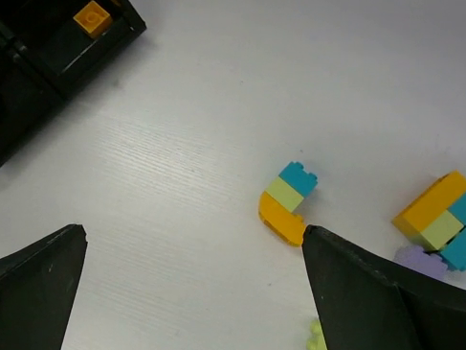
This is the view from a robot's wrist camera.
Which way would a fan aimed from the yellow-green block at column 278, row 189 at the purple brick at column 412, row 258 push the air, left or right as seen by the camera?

right

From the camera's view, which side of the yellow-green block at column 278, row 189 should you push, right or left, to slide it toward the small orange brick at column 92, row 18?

right

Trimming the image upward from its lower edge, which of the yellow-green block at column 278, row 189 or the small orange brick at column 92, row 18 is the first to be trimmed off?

the yellow-green block

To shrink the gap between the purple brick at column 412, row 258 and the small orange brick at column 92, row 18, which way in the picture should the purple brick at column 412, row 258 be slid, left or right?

left

